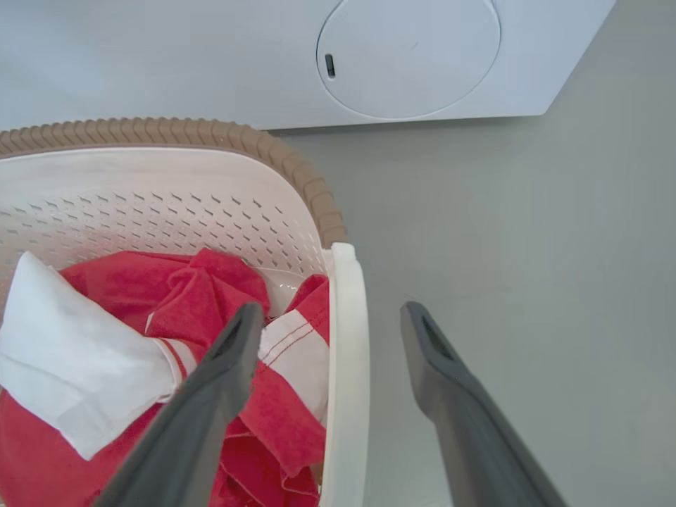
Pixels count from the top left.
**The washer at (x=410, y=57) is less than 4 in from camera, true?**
no

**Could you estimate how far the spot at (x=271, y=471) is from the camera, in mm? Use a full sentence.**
The spot at (x=271, y=471) is at a depth of 181 mm.

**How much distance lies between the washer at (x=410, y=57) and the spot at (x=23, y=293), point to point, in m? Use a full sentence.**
Taking depth into account, the washer at (x=410, y=57) and the spot at (x=23, y=293) are 0.252 m apart.

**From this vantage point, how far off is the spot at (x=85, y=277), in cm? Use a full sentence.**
The camera sees the spot at (x=85, y=277) at a depth of 21.9 cm.

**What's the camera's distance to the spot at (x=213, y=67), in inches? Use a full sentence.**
Looking through the camera, the spot at (x=213, y=67) is about 7.9 in away.

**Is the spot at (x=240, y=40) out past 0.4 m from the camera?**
no

